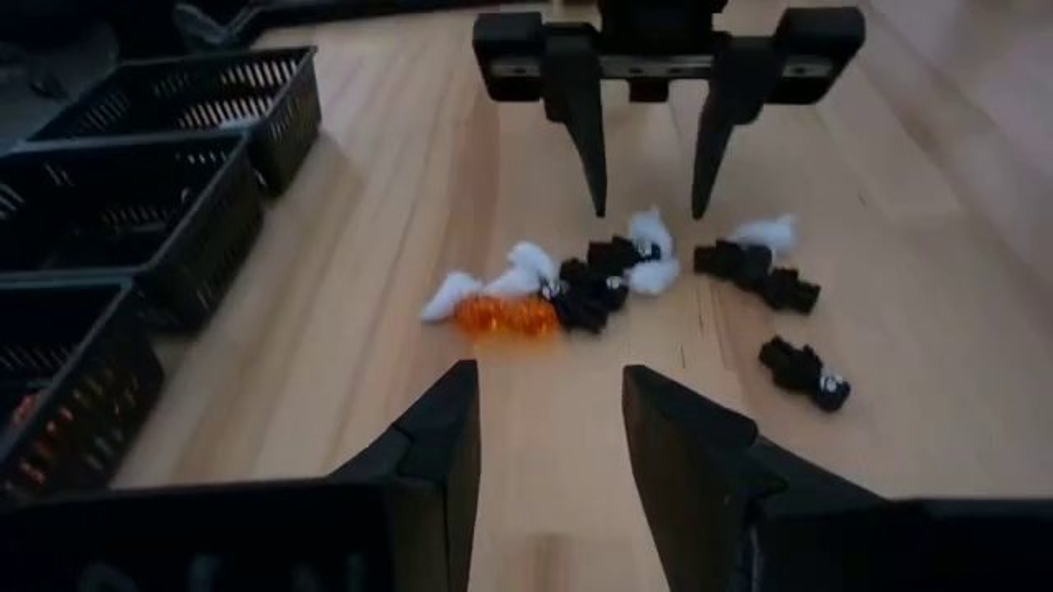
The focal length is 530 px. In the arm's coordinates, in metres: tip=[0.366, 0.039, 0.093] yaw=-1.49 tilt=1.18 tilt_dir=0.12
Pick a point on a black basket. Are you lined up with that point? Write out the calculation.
Black basket: pixel (247, 89)
Spot straight below the gripper: (595, 563)
Offset right in the picture ≈ -0.217 m
Offset up in the picture ≈ 0.314 m
Picture right, in the arm's axes = (cos(yaw), sin(yaw)) = (cos(-1.49), sin(-1.49)) = (0.081, -0.997)
Picture up, in the arm's axes = (-sin(yaw), cos(yaw)) = (0.997, 0.081)
Move = offset right · picture right + offset up · picture up = -0.217 · (0.081, -0.997) + 0.314 · (0.997, 0.081) = (0.295, 0.242) m
Goal = tip + move = (0.366, 0.039) + (0.295, 0.242) = (0.661, 0.281) m
Distance to move = √(0.295² + 0.242²) = 0.382 m
Lined up (within 0.02 m)? 0.382 ≥ 0.02, so no
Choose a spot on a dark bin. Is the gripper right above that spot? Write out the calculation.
Dark bin: pixel (83, 377)
Spot straight below the gripper: (595, 563)
Offset right in the picture ≈ -0.178 m
Offset up in the picture ≈ 0.055 m
Picture right, in the arm's axes = (cos(yaw), sin(yaw)) = (cos(-1.49), sin(-1.49)) = (0.081, -0.997)
Picture up, in the arm's axes = (-sin(yaw), cos(yaw)) = (0.997, 0.081)
Move = offset right · picture right + offset up · picture up = -0.178 · (0.081, -0.997) + 0.055 · (0.997, 0.081) = (0.040, 0.182) m
Goal = tip + move = (0.366, 0.039) + (0.040, 0.182) = (0.406, 0.221) m
Distance to move = √(0.040² + 0.182²) = 0.186 m
Lined up (within 0.02 m)? 0.186 ≥ 0.02, so no
